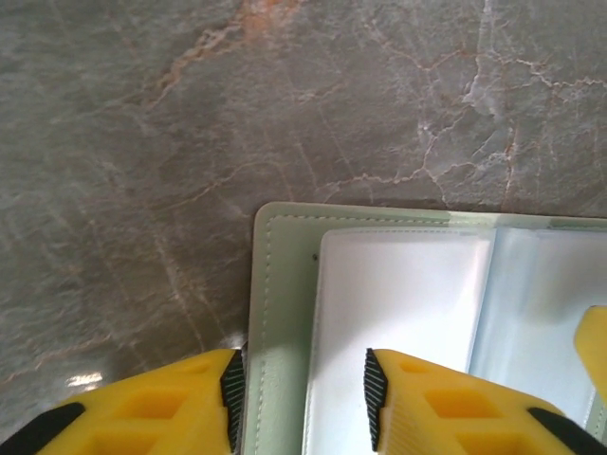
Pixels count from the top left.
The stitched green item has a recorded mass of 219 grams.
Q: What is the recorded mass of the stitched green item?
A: 219 grams.
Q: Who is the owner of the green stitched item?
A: The photo cannot show that.
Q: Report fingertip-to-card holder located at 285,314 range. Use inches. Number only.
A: 0.6
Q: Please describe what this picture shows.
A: The picture shows yellow gripper fingers with black tips spread apart above a pale green, stitched holder with whitish pockets, which lies on a dark, veined, stone-like surface.
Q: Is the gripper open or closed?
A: The gripper is open.
